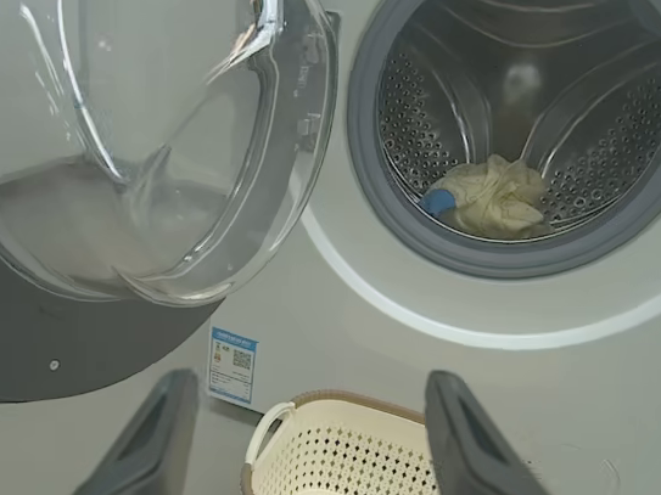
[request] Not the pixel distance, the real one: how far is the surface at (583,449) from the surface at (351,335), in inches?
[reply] 11.7 in
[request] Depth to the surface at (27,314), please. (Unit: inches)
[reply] 15.1 in
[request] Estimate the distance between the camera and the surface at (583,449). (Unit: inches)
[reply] 26.6 in
